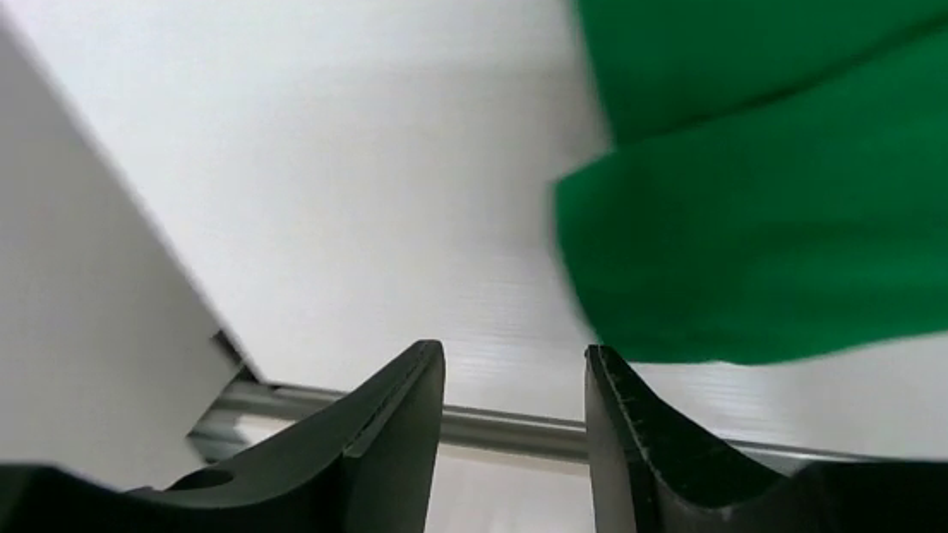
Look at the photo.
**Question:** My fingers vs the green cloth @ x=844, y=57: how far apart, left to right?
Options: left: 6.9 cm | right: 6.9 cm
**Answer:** right: 6.9 cm

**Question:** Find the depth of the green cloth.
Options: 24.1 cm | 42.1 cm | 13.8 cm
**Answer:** 13.8 cm

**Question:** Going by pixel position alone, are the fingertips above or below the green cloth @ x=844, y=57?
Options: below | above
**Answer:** below

